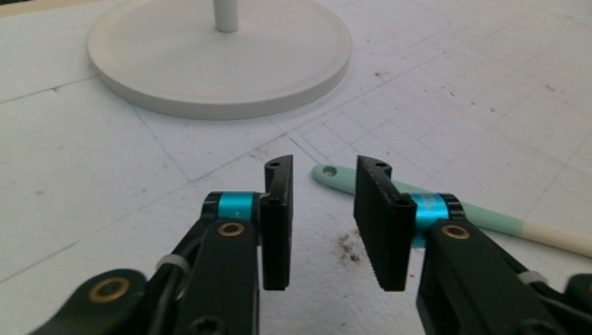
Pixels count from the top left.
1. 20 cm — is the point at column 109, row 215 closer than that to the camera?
Yes.
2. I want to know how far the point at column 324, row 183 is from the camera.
The point at column 324, row 183 sits about 16.2 cm away.
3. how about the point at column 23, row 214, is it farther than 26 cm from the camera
No.
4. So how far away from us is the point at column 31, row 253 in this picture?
It's roughly 12.4 cm from the lens.
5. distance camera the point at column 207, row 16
Maybe 26.2 cm.
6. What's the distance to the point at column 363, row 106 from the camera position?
Somewhere near 21.2 cm.
